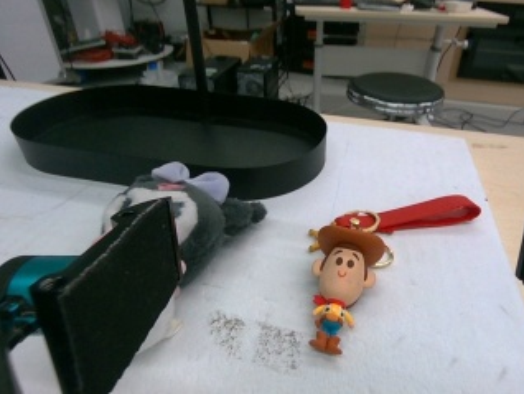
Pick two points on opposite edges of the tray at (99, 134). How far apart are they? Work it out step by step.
Actual size ~ 29.1 cm
Opposite edges: (14, 119), (323, 156)
Size in pixels = sqrt((323 - 14)**2 + (156 - 119)**2) = 311 px
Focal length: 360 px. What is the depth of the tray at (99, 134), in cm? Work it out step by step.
Depth = focal length * actual size / size in pixels = 360 * 29.1 / 311 = 33.7 cm
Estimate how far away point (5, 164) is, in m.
0.318
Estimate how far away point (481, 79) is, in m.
2.425
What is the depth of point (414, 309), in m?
0.203
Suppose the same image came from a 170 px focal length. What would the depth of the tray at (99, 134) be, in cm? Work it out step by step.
Depth = focal length * actual size / size in pixels = 170 * 29.1 / 311 = 15.9 cm
